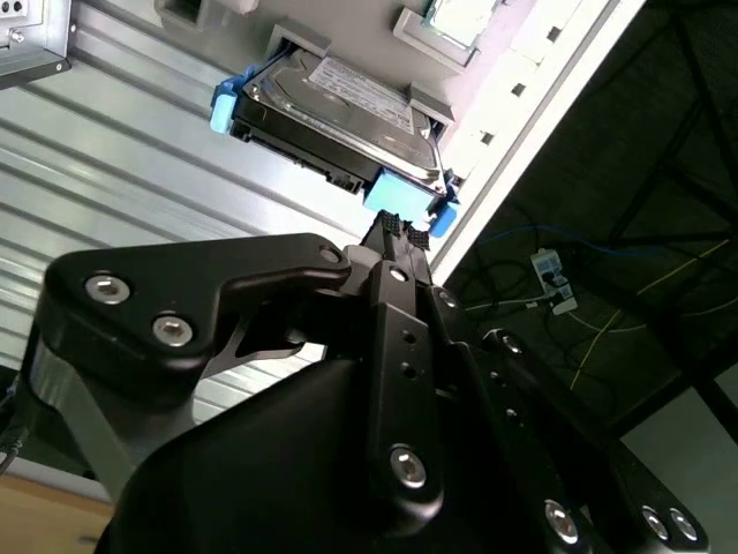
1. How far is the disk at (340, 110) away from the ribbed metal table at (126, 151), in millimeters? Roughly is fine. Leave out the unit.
234
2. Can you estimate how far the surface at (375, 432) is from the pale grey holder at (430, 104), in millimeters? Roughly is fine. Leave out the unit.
273
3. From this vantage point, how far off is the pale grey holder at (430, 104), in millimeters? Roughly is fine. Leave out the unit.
300
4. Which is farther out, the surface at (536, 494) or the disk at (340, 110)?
disk at (340, 110)
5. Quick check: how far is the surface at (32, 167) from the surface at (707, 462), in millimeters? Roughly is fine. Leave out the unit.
1761
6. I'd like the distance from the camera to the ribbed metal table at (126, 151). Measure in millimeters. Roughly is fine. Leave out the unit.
364
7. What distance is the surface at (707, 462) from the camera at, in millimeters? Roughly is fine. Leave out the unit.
1361
